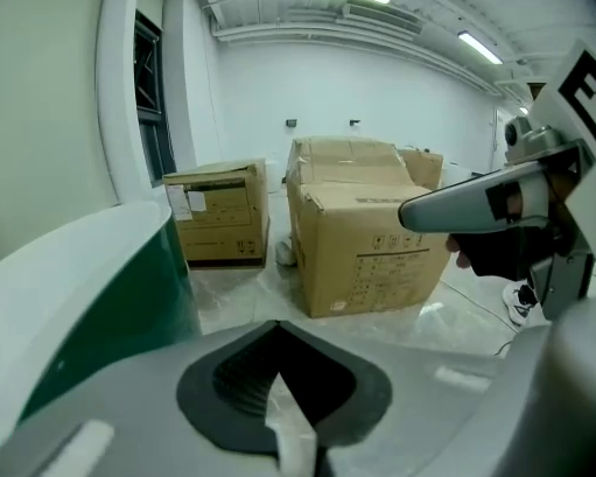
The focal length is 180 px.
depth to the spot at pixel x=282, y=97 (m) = 2.4
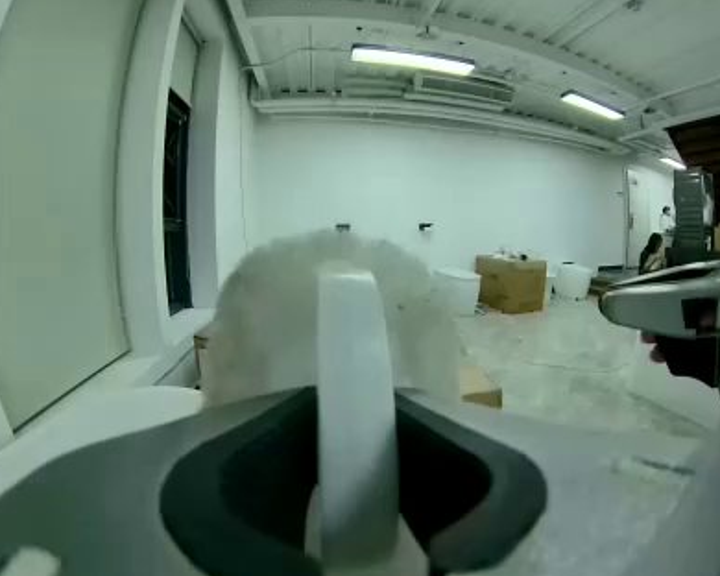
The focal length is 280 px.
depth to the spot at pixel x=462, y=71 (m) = 2.1
